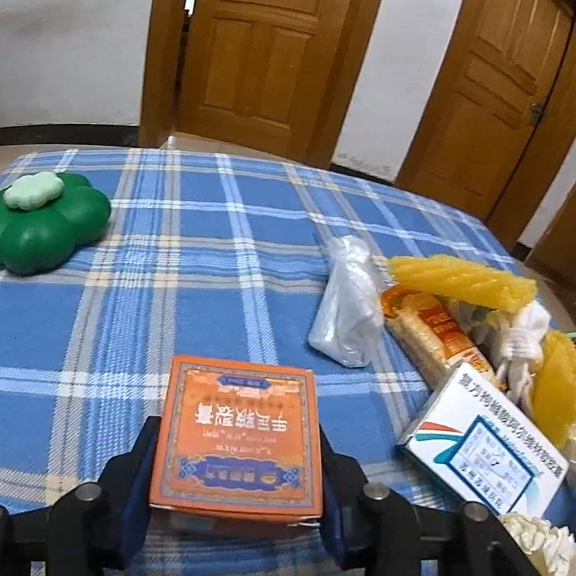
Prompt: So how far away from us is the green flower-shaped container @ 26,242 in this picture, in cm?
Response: 15.8 centimetres.

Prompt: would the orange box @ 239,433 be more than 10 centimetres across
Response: No.

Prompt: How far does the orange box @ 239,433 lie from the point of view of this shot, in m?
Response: 0.091 metres.

